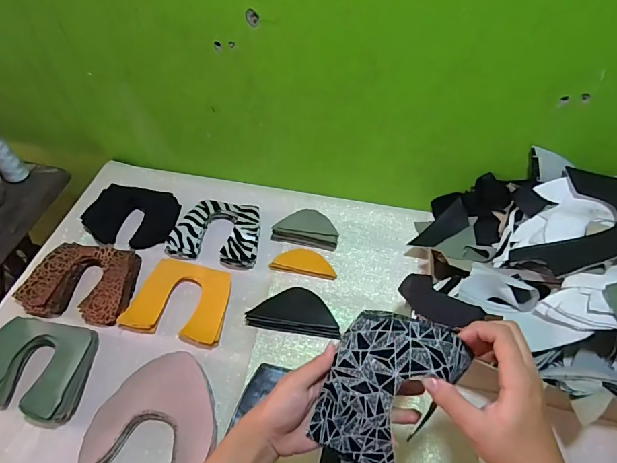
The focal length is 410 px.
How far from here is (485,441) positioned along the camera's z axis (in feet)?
0.988

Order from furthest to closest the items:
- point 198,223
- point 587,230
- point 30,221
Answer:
point 30,221
point 198,223
point 587,230

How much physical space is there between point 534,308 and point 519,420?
0.291 meters

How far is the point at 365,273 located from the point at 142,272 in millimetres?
396

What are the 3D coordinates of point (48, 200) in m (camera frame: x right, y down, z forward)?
(-0.547, -0.064, 0.854)

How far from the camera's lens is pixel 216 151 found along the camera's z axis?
819 millimetres

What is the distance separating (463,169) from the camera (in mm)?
711

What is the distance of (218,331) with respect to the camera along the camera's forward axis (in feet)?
2.071

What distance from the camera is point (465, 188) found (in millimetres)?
736

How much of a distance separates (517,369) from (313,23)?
514 millimetres

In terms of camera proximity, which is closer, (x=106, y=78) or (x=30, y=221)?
(x=106, y=78)

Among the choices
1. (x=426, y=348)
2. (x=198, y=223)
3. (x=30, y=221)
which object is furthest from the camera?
(x=30, y=221)

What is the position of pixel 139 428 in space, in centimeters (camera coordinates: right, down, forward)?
(-23.2, 27.1, 55.9)

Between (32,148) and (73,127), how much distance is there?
142mm

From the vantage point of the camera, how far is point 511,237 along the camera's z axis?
25.59 inches

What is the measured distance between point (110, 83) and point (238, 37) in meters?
0.285

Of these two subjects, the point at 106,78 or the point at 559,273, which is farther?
the point at 106,78

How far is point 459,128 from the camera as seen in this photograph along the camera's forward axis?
0.651m

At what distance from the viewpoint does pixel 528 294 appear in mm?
558

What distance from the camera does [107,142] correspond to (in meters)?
0.879

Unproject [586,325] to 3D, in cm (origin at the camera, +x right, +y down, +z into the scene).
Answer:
(34.7, 11.7, 50.8)

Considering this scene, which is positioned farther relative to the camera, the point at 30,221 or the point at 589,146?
the point at 30,221

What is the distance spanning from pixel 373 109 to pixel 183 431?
21.82 inches
